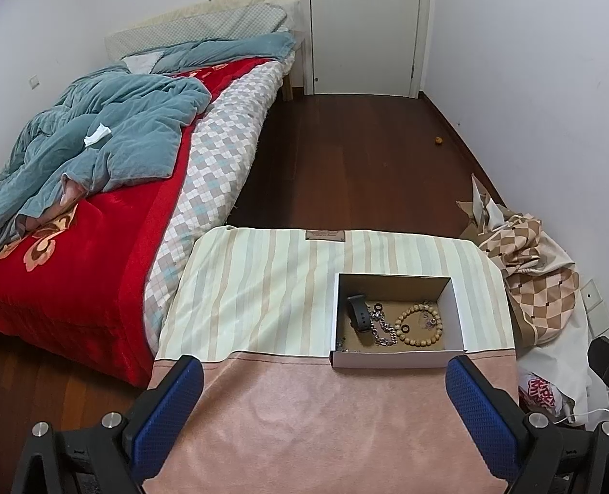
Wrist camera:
What depth would a depth sensor at the camera report for the cloth-covered table @ (321,450), in inches?
Answer:
12.6 inches.
Now determine: the spot at (556,213) or the spot at (461,421), which is farther from the camera?
Answer:
The spot at (556,213).
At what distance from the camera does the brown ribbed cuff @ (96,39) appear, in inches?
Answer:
I don't see any brown ribbed cuff in this image.
Find the depth of the spot at (208,80). [inches]
Answer:
48.3 inches.
